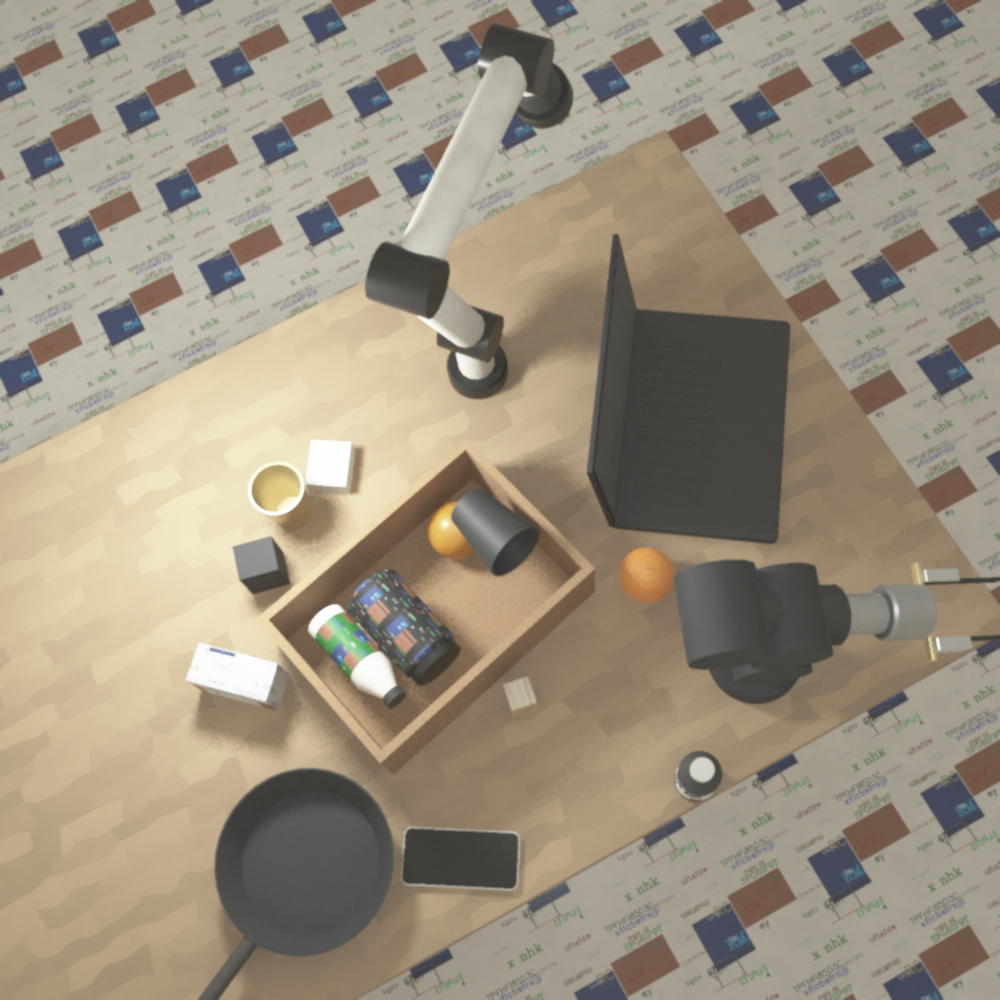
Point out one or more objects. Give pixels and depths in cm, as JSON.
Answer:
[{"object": "cup", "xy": [280, 494], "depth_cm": 188.2}, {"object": "box", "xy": [238, 676], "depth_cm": 174.3}]

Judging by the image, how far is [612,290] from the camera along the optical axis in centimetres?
173.1

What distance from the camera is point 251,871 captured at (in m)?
1.72

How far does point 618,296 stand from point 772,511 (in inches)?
14.92

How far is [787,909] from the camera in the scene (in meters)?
2.24

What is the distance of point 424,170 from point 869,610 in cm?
160.9

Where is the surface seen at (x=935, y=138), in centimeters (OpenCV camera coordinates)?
(92.8, -77.1, 272.7)

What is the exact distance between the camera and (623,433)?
1885 millimetres

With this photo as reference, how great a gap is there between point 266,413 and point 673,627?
693 millimetres

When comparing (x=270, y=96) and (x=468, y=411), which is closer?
(x=468, y=411)

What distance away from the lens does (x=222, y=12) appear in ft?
9.73

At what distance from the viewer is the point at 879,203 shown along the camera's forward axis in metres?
2.68

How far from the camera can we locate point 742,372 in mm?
1908

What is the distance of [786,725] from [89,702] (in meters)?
0.98

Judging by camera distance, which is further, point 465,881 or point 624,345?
point 624,345

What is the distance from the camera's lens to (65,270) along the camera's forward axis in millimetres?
2764

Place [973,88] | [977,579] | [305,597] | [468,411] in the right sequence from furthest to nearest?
[973,88] → [468,411] → [305,597] → [977,579]

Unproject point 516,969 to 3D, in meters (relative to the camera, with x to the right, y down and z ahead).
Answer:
(0.029, 0.820, 2.234)
